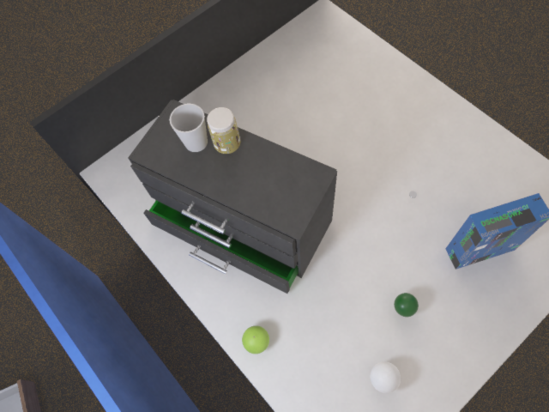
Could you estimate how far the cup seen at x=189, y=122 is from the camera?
Roughly 42.9 inches from the viewpoint.
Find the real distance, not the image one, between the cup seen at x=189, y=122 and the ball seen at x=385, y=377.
The distance is about 27.8 inches.
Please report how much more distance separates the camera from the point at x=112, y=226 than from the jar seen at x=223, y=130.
I'd say 39.2 inches.
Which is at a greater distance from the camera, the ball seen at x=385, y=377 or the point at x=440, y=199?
The point at x=440, y=199 is farther.
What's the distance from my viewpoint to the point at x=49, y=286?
It's 43.8 inches away.
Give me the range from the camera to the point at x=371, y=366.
About 45.0 inches.
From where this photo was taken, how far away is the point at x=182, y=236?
49.6 inches from the camera.
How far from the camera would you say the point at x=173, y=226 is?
That's 48.6 inches.
